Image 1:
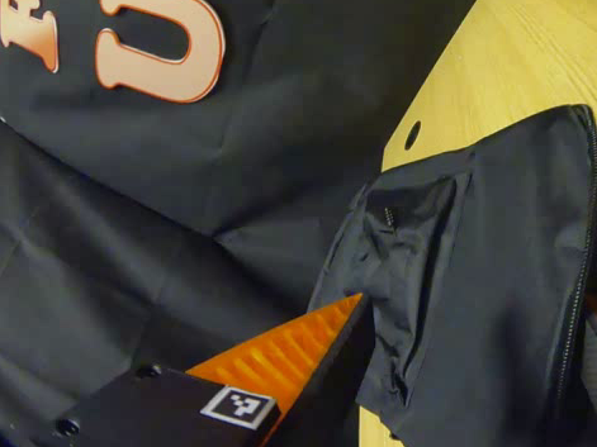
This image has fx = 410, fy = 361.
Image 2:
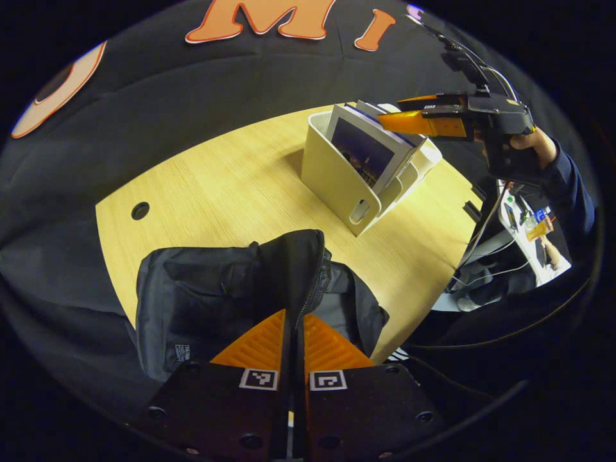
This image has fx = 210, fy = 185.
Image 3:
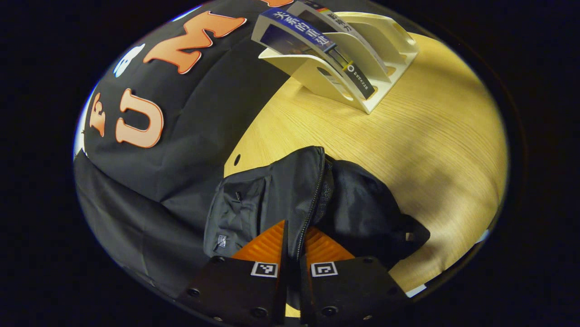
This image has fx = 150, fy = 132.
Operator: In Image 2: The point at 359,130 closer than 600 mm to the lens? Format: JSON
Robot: {"result": true}
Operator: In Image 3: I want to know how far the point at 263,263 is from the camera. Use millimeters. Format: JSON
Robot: {"result_mm": 65}
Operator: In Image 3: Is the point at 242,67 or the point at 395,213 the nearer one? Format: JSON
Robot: {"result": "point at 395,213"}
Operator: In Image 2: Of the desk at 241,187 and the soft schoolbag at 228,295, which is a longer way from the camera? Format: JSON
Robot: {"result": "desk"}
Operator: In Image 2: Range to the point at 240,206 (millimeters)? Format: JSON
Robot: {"result_mm": 454}
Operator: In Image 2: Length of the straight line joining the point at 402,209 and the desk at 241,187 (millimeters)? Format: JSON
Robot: {"result_mm": 433}
